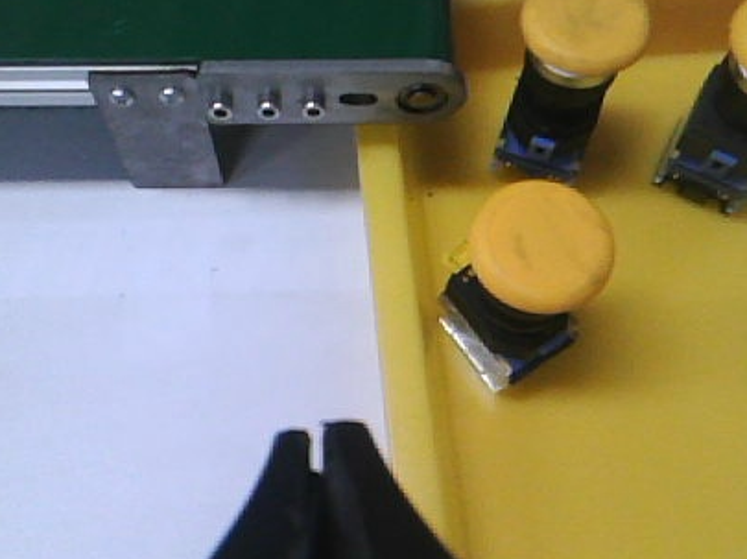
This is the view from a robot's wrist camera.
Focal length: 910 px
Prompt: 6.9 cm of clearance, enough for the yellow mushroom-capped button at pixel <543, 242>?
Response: yes

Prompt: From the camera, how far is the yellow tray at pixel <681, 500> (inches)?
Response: about 11.1 in

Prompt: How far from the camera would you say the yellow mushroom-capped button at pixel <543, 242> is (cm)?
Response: about 23.7 cm

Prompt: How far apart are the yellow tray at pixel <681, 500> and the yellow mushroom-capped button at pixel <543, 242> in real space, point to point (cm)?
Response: about 10.5 cm

